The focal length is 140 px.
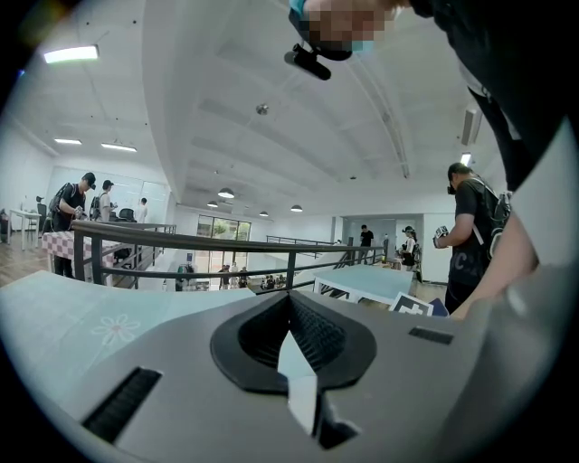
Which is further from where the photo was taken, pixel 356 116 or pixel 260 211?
pixel 260 211

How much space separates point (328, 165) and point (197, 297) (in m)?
4.986

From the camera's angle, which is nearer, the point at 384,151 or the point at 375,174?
the point at 384,151

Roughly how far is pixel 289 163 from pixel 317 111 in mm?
2229

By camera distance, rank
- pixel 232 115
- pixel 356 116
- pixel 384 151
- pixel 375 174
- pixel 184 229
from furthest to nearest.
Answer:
pixel 184 229
pixel 375 174
pixel 384 151
pixel 232 115
pixel 356 116

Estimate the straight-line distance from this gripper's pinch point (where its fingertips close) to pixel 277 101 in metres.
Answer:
3.270

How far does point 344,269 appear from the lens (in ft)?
5.001

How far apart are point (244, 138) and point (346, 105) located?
8.758ft

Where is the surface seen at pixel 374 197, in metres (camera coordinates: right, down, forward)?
(3.252, -1.076, 4.483)

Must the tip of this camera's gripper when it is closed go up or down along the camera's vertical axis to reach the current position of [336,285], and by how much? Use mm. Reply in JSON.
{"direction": "down", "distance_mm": 431}

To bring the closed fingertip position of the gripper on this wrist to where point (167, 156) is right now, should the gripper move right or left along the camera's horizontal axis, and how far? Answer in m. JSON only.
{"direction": "left", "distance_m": 2.073}

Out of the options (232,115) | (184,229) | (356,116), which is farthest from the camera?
(184,229)

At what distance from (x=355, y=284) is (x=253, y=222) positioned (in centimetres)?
595.1

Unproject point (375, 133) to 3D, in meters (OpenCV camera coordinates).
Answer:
(2.094, -2.206, 2.506)

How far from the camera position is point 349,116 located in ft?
7.351

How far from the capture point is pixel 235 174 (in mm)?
5256

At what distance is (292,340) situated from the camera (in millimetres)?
351

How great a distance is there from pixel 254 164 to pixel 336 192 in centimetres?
351.5

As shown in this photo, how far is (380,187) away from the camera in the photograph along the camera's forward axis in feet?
14.302

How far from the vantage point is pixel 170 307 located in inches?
14.72

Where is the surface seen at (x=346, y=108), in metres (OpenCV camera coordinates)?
(1.187, -2.342, 2.074)

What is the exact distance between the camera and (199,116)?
7.699ft

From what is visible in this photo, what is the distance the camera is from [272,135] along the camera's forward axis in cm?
321.2

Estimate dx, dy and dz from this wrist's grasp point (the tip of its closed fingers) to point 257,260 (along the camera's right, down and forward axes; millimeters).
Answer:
(-1502, 1673, 6518)

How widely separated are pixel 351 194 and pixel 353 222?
1.226 metres

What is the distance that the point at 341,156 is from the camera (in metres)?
3.800

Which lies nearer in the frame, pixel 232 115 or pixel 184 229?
pixel 232 115
